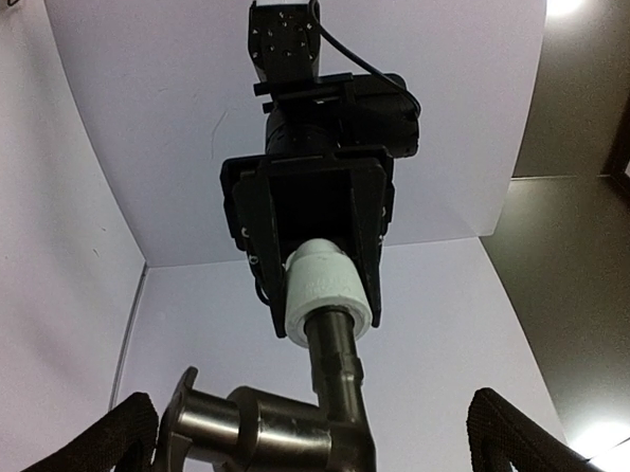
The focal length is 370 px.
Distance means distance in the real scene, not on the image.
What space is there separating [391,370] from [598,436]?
509 mm

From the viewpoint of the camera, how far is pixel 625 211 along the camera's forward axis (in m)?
1.071

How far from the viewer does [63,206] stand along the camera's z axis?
1.793ft

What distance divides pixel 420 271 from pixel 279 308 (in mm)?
792

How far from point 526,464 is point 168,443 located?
0.272 ft

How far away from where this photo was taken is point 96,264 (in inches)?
25.61

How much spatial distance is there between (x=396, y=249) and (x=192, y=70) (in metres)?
0.662

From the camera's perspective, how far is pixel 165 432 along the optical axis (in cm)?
7.4

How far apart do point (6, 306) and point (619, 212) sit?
1761 millimetres

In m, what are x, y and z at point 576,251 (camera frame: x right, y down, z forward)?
(0.814, 0.051, 0.937)

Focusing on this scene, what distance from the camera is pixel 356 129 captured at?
0.873 ft

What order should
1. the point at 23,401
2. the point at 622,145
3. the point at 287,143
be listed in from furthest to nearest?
the point at 622,145 → the point at 23,401 → the point at 287,143

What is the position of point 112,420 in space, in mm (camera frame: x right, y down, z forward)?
(-50, 46, 73)

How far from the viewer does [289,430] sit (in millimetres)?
85

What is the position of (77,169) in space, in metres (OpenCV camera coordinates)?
(-0.459, -0.127, 0.597)

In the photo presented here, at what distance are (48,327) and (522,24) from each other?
1.024 meters

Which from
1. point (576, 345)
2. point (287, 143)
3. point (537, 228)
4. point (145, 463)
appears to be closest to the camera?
point (145, 463)

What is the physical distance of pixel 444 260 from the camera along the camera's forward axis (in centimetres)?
91.5

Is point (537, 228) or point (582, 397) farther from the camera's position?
point (537, 228)

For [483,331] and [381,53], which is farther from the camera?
[483,331]

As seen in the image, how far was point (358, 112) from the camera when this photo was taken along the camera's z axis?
26.2 cm

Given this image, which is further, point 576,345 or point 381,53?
point 576,345

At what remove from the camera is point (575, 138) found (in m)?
1.151
